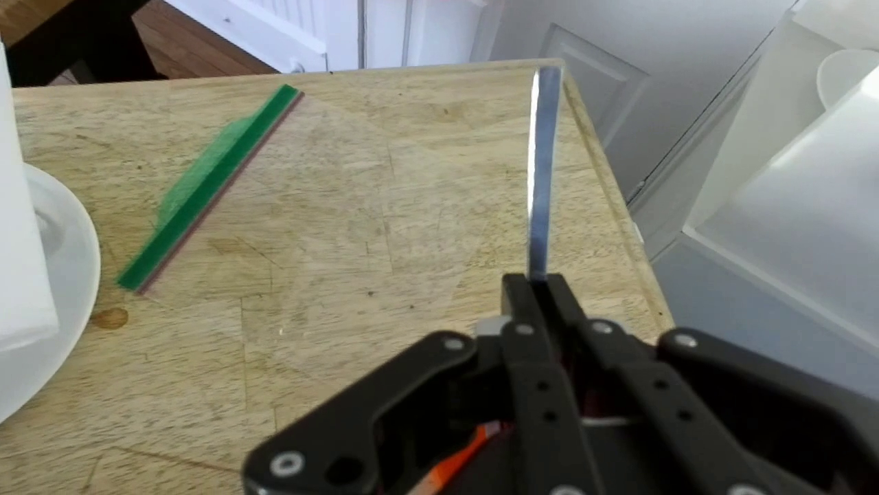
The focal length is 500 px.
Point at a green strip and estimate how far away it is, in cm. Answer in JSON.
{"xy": [213, 192], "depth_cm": 30.5}
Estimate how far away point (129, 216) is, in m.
0.292
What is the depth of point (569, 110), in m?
0.376
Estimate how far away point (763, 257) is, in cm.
41.2
